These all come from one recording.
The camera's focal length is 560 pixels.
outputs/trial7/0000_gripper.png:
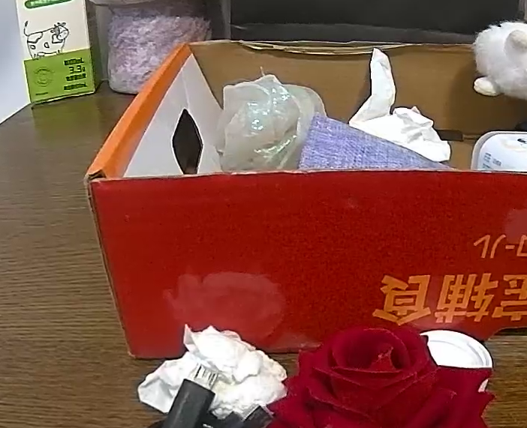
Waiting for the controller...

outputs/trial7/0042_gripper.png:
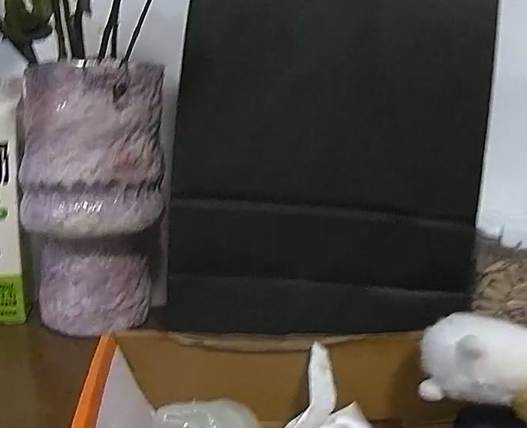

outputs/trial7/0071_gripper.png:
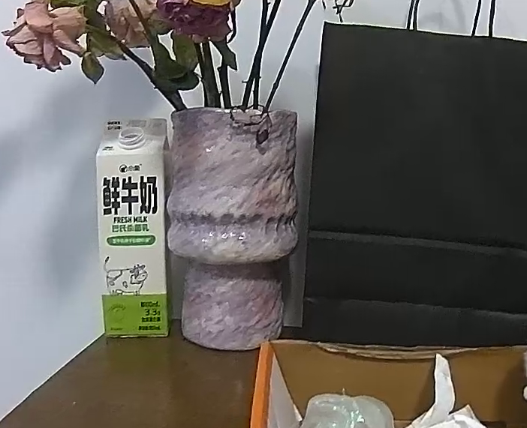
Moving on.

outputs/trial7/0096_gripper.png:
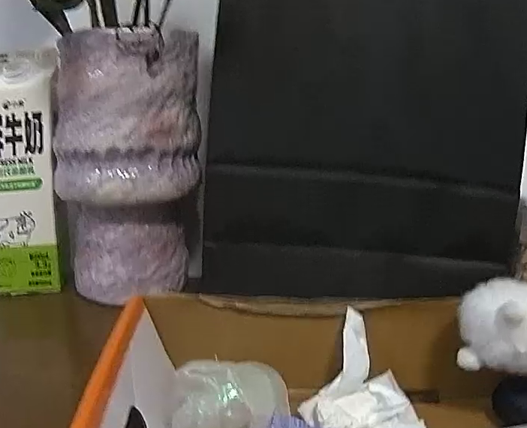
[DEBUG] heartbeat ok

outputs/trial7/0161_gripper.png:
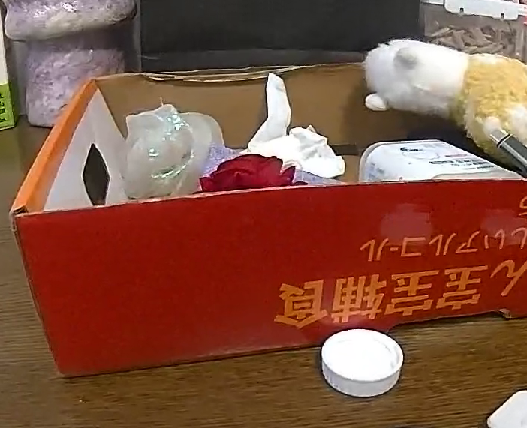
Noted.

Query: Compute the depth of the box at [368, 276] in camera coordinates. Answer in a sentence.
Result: It's about 0.204 meters away.
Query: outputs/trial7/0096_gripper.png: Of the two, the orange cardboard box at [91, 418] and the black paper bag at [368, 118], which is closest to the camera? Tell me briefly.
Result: The orange cardboard box, by the look of it.
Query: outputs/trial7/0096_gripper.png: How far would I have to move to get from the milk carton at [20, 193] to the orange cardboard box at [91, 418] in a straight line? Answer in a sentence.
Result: The distance is about 0.354 meters.
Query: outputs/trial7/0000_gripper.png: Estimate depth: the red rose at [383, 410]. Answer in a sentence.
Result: It's about 0.130 meters away.
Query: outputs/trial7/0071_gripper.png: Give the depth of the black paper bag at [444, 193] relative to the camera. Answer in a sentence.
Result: The depth is 0.505 meters.
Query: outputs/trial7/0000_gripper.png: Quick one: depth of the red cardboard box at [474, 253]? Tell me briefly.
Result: 0.172 meters.
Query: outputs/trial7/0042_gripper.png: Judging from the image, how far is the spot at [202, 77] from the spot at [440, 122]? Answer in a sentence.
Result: I'd say 0.194 meters.
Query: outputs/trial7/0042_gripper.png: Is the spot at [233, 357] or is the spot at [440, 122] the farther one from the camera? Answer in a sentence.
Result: It's the spot at [440, 122].
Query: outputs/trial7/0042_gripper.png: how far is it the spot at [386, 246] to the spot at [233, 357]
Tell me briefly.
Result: About 0.186 meters, straight-line.
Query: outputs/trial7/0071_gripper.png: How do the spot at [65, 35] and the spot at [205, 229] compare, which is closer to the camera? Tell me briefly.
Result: The spot at [65, 35], by the look of it.
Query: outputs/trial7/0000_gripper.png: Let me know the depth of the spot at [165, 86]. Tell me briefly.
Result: Around 0.274 meters.
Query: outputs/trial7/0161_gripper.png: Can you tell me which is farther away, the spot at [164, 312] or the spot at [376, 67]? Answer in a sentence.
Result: That would be the spot at [376, 67].
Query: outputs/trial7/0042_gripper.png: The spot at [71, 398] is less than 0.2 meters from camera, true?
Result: no
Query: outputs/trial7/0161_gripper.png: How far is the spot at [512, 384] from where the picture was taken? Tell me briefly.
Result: 0.195 meters from the camera.
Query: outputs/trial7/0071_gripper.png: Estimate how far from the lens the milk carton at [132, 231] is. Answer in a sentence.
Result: It's 0.584 meters away.
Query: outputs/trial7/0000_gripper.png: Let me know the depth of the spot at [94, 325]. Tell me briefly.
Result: Approximately 0.219 meters.
